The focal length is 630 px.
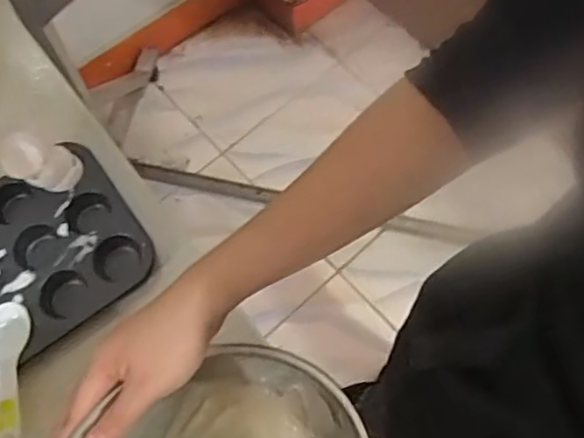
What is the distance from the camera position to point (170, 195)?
1411 millimetres

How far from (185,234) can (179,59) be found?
0.465 metres

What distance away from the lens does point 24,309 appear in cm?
59.6

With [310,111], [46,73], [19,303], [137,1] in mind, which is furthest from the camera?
[310,111]

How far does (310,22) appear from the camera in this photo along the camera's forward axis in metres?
1.599

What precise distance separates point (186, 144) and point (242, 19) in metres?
0.382

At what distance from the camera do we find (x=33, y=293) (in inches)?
23.71

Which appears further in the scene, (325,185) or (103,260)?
(103,260)

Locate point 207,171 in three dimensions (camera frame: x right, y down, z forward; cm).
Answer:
(-20.1, -11.3, 146.4)

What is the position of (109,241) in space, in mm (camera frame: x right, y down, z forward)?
(-187, 23, 636)

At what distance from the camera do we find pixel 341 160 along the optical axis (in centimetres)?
41.2

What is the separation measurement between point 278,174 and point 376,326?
395 mm

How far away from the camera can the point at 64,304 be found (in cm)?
60.9

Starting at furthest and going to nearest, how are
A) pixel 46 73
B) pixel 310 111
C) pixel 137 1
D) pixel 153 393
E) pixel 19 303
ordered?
pixel 310 111, pixel 137 1, pixel 46 73, pixel 19 303, pixel 153 393

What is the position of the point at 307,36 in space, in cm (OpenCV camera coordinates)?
(4.1, -48.2, 161.4)

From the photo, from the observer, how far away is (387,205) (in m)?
0.421

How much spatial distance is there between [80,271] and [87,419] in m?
0.257

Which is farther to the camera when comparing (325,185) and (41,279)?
(41,279)

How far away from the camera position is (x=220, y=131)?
1500 mm

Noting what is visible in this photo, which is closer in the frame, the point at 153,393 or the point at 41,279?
the point at 153,393

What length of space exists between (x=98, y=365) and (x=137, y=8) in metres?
1.184

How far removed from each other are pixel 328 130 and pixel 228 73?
11.58 inches

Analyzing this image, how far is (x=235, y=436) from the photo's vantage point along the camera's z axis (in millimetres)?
525
